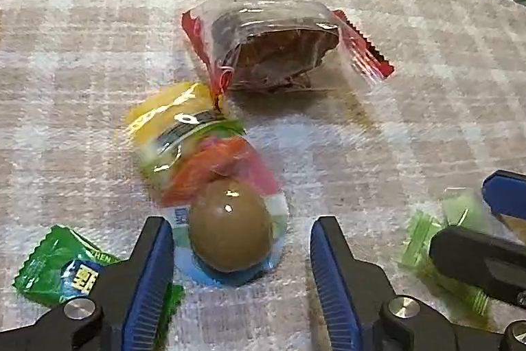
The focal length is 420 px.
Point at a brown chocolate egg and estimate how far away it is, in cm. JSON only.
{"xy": [229, 216], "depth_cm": 11.8}
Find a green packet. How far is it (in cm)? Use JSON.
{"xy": [64, 265], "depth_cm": 11.2}
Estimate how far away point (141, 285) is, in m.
0.087
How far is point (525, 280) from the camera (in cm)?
9.7
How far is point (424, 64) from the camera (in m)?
0.211
